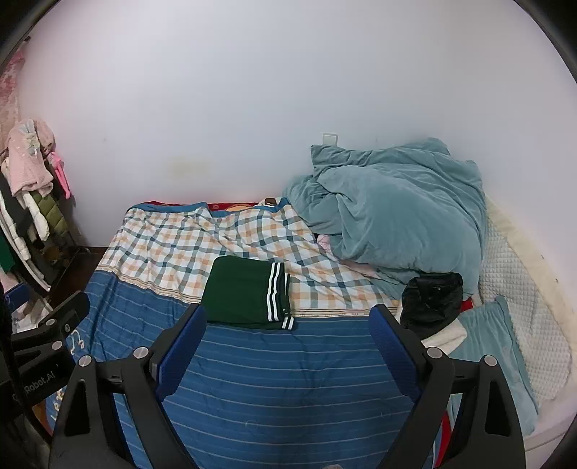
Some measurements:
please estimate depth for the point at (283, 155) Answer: approx. 1.108 metres
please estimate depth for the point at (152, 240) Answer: approx. 0.999 metres
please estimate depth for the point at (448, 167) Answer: approx. 0.786 metres
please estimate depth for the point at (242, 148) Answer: approx. 1.070 metres
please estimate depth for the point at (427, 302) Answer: approx. 0.661 metres
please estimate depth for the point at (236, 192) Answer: approx. 1.235 metres
